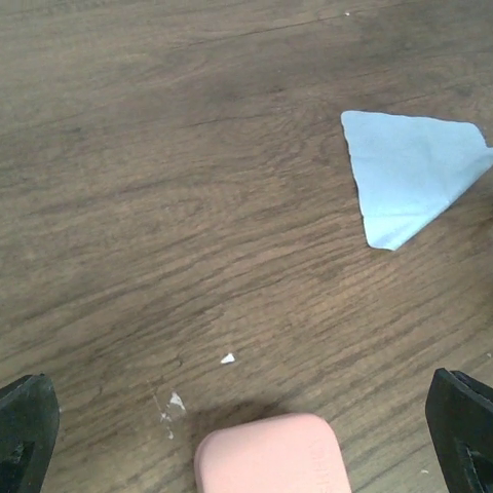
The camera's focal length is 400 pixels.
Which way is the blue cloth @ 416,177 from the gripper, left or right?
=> Right.
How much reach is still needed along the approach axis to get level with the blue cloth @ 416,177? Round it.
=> 0.25 meters.
